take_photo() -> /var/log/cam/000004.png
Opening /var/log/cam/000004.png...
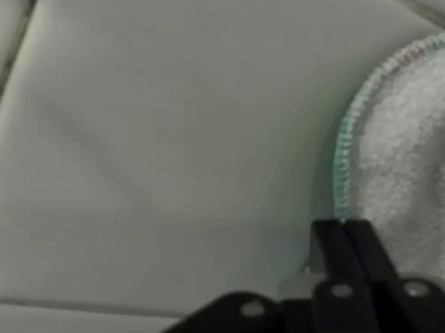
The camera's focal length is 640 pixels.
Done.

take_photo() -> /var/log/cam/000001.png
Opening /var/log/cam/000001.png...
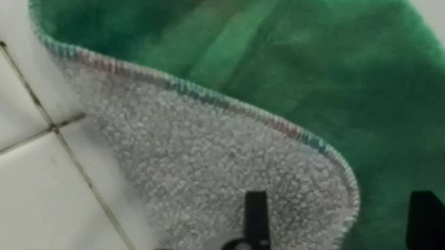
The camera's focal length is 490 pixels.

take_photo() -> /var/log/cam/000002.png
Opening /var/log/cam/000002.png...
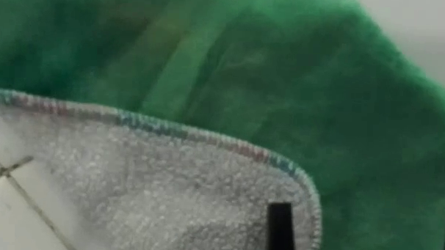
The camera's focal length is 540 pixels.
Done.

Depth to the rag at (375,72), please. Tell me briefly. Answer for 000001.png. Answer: Approximately 15.5 cm.
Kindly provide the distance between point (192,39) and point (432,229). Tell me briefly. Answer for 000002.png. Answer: Around 10.3 cm.
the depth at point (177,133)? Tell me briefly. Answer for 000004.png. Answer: Maybe 16.5 cm.
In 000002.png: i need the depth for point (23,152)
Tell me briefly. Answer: About 17.9 cm from the camera.
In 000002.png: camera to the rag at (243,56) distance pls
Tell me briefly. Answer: 16.1 cm, roughly.
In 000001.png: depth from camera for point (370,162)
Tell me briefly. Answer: About 16.8 cm from the camera.
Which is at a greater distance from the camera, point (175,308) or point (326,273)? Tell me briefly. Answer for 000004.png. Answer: Point (175,308), I'd say.
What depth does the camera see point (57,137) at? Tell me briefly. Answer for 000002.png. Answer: 16.2 cm, roughly.
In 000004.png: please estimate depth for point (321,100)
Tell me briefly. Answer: About 17.8 cm.
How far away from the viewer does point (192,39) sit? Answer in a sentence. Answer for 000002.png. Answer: It's 15.9 cm away.
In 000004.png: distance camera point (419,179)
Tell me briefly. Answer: Around 18.4 cm.
